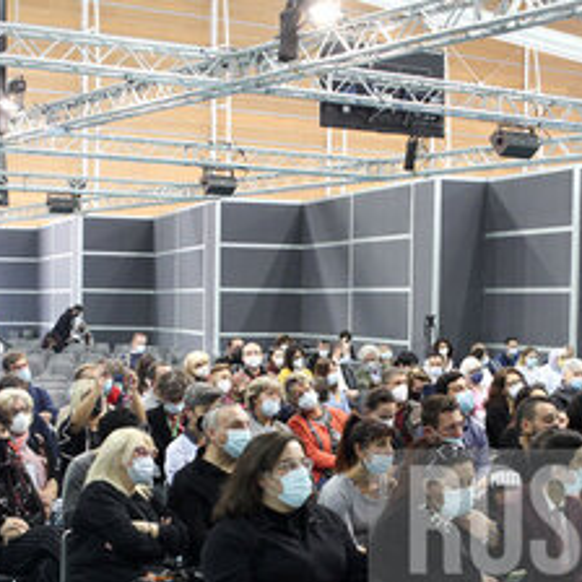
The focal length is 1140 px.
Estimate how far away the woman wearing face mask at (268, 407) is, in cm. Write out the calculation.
Opposite edges: (265, 375), (265, 431)
Actual size ≈ 33.2 cm
Apparent size = 431 − 375 = 56 px
Depth = focal length × actual size / apparent size = 1140 × 33.2 / 56 = 675.9 cm
